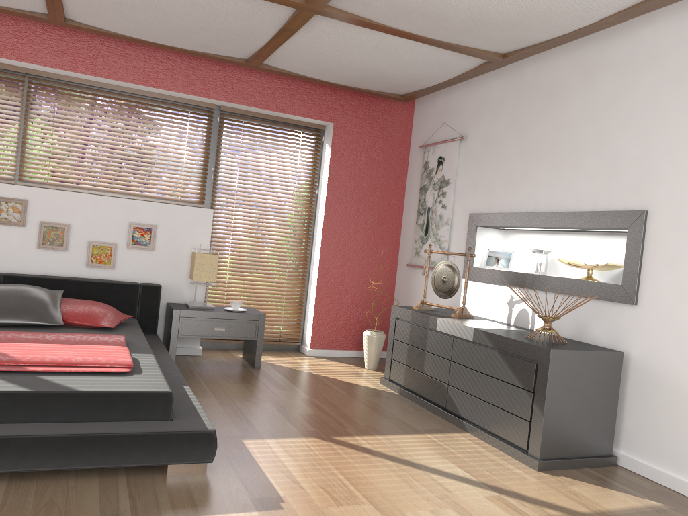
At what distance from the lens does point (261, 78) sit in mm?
5049

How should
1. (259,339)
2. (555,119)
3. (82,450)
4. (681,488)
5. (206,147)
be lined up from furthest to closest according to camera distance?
(206,147), (259,339), (555,119), (681,488), (82,450)

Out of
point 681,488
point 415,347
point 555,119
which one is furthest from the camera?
point 415,347

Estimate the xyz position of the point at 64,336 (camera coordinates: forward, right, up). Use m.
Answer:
(3.30, -1.55, -0.43)

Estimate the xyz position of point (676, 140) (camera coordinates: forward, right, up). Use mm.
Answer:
(3062, 1711, 606)

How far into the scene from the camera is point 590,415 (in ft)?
10.2

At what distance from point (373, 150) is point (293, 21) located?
197 centimetres

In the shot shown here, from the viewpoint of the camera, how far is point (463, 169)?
4.80 m

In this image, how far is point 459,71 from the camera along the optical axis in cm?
435

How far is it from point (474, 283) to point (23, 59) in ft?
12.2

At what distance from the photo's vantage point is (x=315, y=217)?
5532 millimetres

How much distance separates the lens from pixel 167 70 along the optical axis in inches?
187

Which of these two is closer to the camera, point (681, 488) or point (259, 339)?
point (681, 488)

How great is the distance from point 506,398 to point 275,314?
2.70 meters

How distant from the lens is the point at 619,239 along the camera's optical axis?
364cm

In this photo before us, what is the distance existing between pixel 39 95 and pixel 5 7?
693 millimetres

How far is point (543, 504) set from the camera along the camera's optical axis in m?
2.55

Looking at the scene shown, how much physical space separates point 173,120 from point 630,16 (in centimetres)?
350

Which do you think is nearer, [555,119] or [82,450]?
[82,450]

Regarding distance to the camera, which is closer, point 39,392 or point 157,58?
point 39,392

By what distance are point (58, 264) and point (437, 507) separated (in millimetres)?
3359

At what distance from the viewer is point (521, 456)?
121 inches

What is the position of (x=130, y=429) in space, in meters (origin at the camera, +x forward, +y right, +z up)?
(2.38, -0.85, -0.69)
